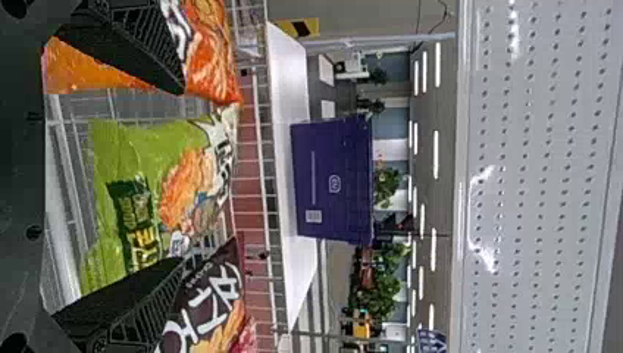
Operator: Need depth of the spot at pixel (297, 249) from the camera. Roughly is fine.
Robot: Around 141 cm.
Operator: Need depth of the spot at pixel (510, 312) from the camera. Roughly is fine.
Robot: Around 44 cm.
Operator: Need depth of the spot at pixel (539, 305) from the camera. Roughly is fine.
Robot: Around 43 cm.
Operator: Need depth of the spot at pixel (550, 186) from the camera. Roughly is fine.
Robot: Around 40 cm.
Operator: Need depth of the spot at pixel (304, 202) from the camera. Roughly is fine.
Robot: Around 137 cm.
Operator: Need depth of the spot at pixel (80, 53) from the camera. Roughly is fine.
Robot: Around 23 cm.
